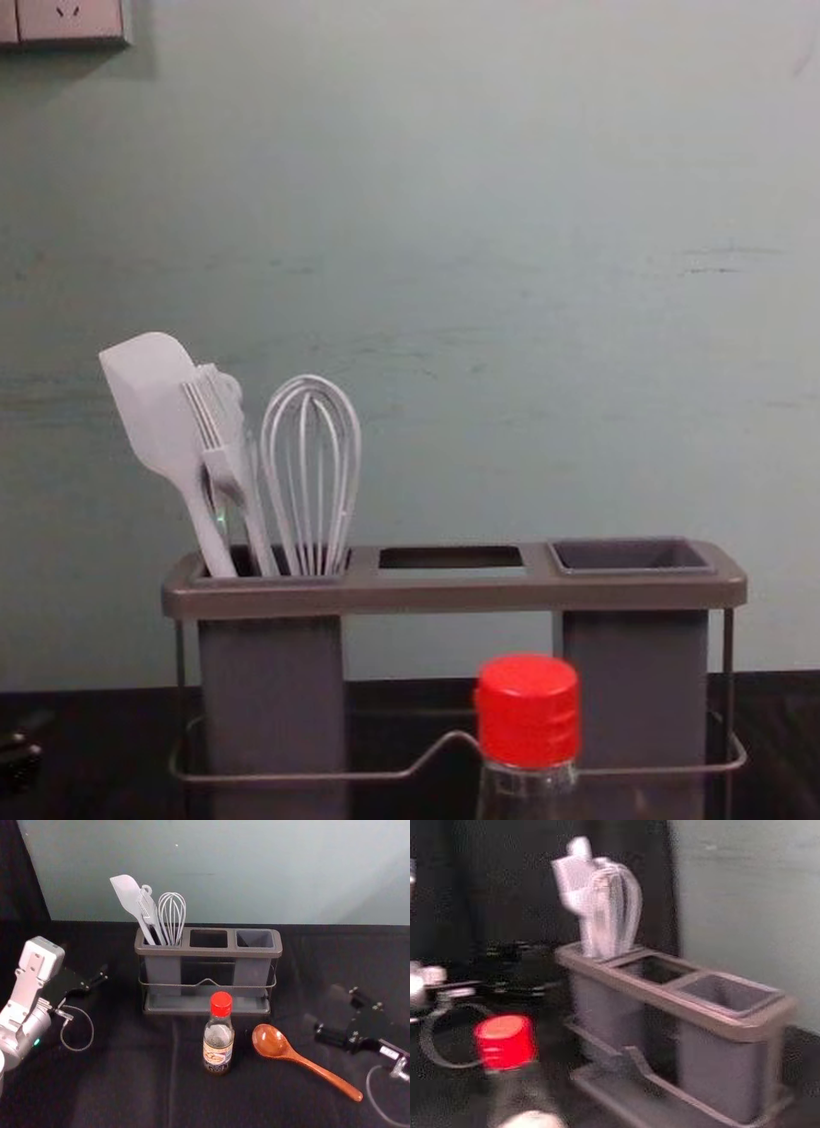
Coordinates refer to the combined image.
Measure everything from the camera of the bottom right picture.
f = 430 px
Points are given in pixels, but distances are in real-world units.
Query: What is the Euclidean distance between pixel (659, 1106) and pixel (769, 1037)?
Result: 7.1 inches
Query: Depth reading at pixel (659, 1106)?
Result: 16.9 inches
Query: Of pixel (590, 946) and pixel (438, 869), which lies nearer to the camera?
Result: pixel (590, 946)
